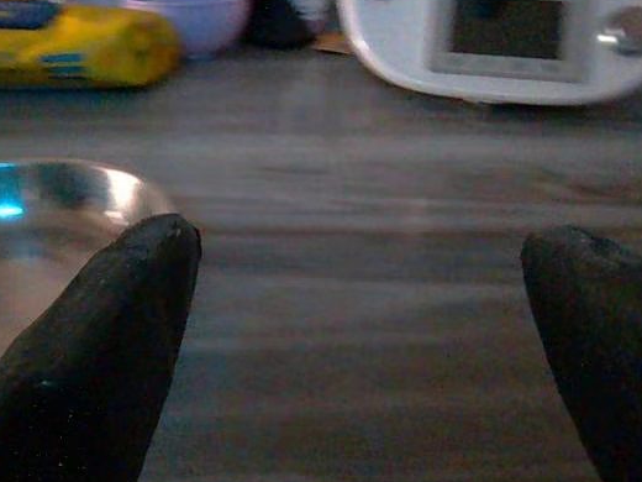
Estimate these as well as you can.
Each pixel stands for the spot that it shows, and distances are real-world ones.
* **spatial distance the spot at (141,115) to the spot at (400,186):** 215 millimeters
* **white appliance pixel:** (501,9)
